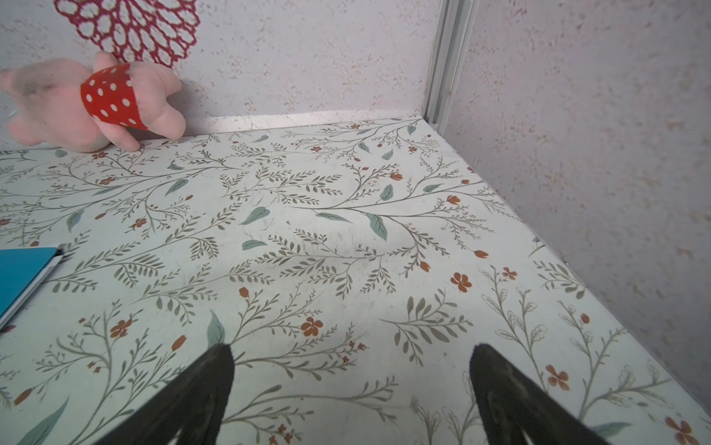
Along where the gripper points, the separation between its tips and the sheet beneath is 14 centimeters.
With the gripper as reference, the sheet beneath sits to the left.
